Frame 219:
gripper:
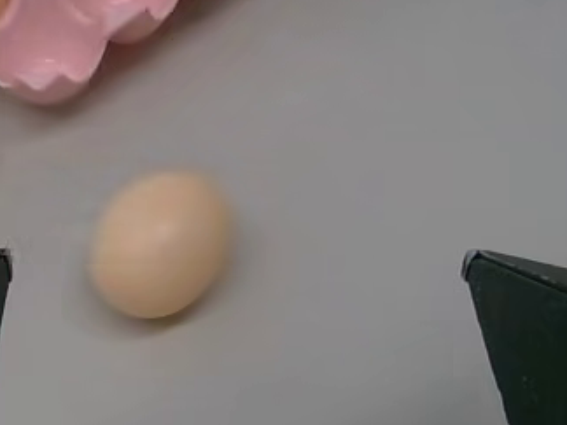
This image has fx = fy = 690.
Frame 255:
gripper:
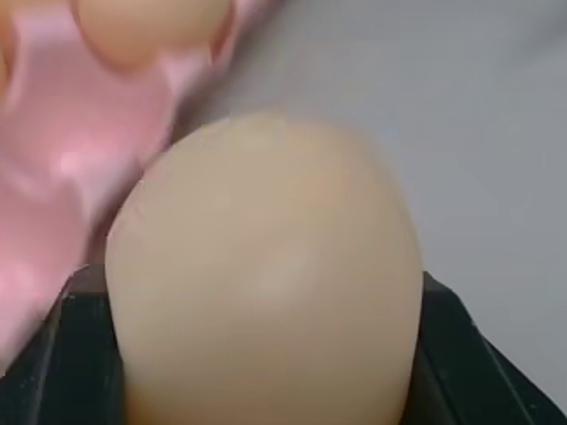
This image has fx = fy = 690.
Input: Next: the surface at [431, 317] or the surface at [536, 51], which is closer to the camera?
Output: The surface at [431, 317].
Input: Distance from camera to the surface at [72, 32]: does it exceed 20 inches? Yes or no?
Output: no
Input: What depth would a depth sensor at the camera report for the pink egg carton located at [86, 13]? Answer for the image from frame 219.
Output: The pink egg carton located at [86, 13] sits about 10.1 inches away.
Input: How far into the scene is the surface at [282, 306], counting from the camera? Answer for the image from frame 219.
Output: The depth is 8.1 inches.
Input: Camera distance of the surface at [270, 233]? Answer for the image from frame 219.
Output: That's 8.8 inches.
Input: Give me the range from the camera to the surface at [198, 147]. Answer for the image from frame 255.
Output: 3.0 inches from the camera.
